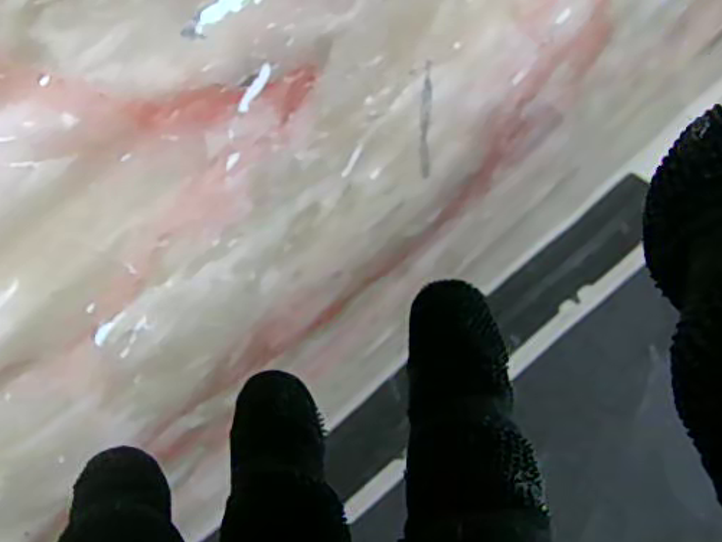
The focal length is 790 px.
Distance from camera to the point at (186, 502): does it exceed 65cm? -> Nope.
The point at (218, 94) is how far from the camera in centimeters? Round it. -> ~21cm.
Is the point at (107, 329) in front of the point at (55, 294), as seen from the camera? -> Nope.
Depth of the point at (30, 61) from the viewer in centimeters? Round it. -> ~16cm.
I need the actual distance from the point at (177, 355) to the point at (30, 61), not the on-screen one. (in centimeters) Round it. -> ~19cm.
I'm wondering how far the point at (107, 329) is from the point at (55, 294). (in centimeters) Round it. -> ~4cm.
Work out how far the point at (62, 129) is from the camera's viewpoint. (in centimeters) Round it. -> ~18cm.
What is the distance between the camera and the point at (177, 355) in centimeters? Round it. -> ~33cm.
